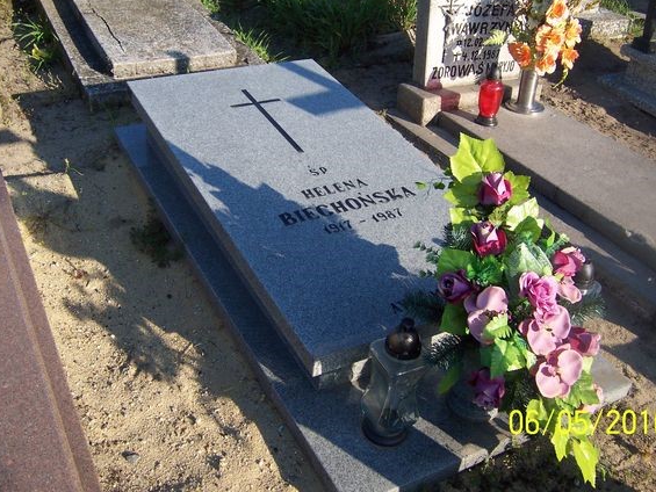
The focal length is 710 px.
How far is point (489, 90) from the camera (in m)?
2.69
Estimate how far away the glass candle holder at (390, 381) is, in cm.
161.3
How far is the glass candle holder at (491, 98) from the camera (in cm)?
273.6
